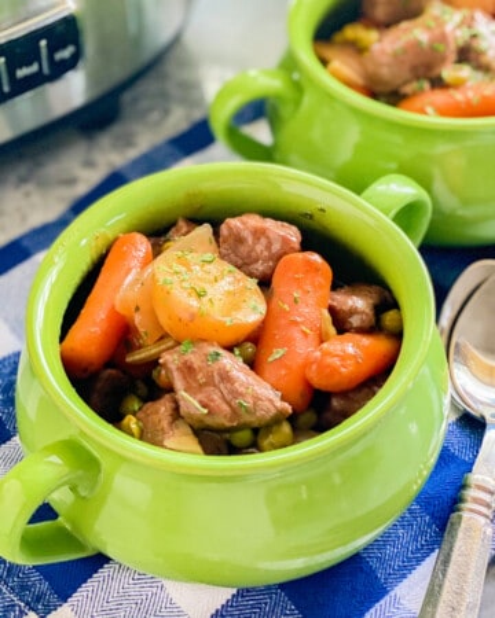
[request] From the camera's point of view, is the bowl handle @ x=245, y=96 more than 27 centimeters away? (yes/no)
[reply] Yes
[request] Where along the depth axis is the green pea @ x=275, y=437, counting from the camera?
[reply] 43.5 centimeters
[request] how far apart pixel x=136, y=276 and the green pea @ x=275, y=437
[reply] 6.8 centimeters
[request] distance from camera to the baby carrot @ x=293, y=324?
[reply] 45.5 centimeters
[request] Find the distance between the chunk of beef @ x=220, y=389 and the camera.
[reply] 43.4 centimeters
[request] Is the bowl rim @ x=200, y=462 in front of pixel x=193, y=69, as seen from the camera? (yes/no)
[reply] Yes
